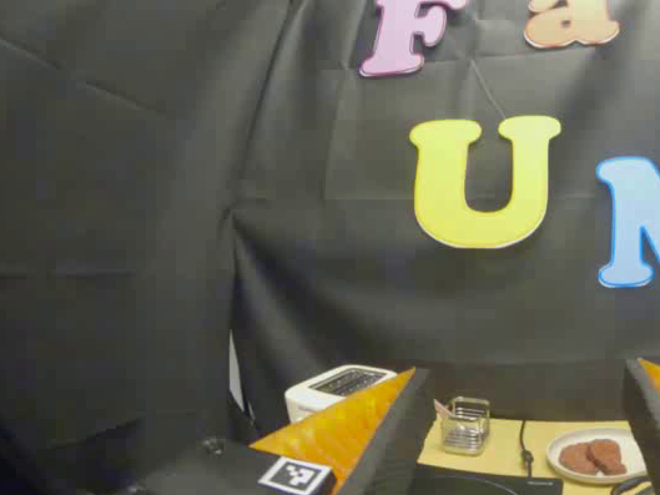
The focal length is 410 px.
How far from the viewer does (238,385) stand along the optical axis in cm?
115.4

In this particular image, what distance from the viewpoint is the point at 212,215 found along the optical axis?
105.3 centimetres

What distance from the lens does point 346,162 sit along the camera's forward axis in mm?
1002

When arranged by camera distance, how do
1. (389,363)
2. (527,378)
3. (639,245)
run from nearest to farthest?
1. (639,245)
2. (527,378)
3. (389,363)

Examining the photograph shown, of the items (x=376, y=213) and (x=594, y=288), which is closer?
(x=594, y=288)

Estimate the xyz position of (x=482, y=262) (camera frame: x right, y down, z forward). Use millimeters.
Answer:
(324, 40, 811)

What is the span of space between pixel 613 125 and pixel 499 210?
349 mm

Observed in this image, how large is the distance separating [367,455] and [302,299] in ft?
3.091

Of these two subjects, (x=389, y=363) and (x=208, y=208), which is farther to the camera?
(x=208, y=208)

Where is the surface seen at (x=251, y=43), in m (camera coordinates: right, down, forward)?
(-0.325, -0.695, 1.129)

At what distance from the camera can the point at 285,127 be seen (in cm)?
111.1

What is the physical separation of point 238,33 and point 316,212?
0.697 meters

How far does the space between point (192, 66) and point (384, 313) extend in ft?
2.933

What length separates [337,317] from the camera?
3.240ft

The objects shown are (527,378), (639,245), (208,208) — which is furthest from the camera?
(208,208)

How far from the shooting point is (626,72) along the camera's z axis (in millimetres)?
655

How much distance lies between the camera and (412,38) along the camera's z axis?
981 mm

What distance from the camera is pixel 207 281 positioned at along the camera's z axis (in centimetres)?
102.7

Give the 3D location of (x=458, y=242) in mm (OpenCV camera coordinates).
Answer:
(279, -11, 835)

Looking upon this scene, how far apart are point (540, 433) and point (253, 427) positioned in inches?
33.16

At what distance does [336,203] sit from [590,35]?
2.714 feet

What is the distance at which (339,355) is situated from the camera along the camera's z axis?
0.994m

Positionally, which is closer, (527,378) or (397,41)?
(527,378)
